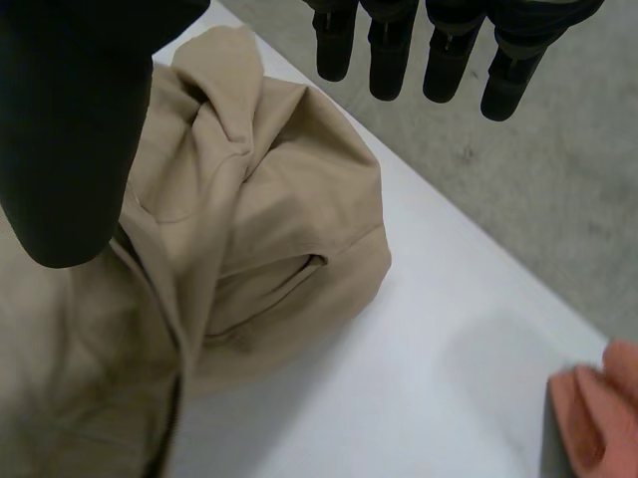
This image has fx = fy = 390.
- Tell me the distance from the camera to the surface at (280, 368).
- 8.8 inches
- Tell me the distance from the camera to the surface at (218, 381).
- 7.7 inches
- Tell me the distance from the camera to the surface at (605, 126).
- 20.4 inches
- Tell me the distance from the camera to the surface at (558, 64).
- 20.8 inches
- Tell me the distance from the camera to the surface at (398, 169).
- 24.4 inches
